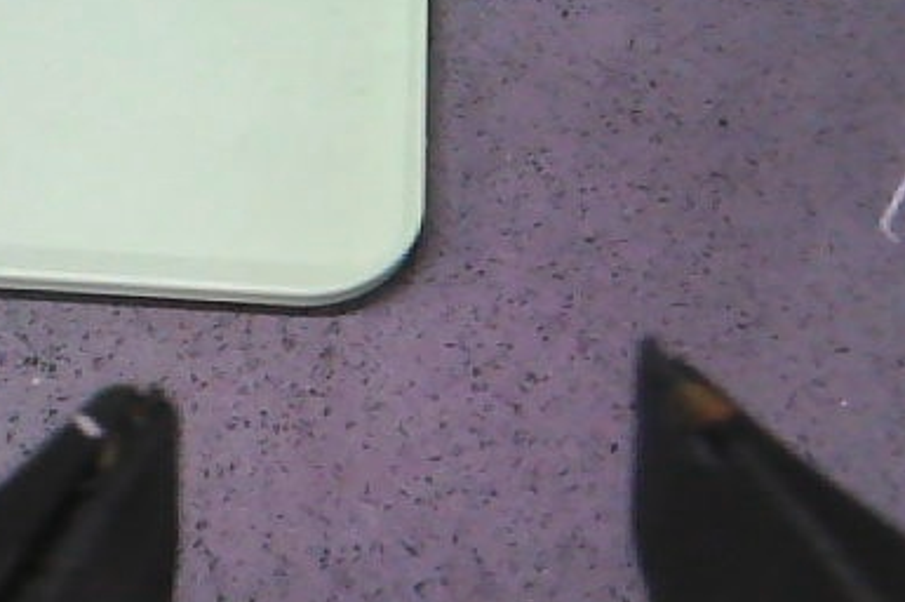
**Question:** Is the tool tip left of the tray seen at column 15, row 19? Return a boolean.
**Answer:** False

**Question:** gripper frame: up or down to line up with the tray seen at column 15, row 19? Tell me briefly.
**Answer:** Move the gripper down.

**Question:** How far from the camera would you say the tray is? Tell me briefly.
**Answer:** The camera is 39.3 centimeters from the tray.

